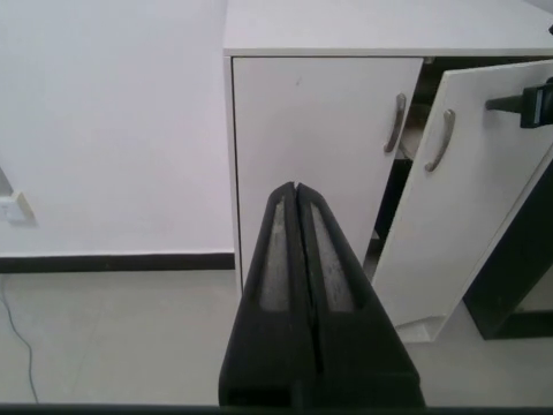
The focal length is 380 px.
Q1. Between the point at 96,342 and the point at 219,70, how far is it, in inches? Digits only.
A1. 29.8

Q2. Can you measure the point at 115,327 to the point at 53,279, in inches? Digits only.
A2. 10.5

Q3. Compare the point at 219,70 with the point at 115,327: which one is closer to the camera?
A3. point at 219,70

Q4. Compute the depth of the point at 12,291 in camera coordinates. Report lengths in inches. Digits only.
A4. 41.6

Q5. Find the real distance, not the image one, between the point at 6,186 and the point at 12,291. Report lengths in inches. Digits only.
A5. 14.0

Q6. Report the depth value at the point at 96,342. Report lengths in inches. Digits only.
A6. 38.2

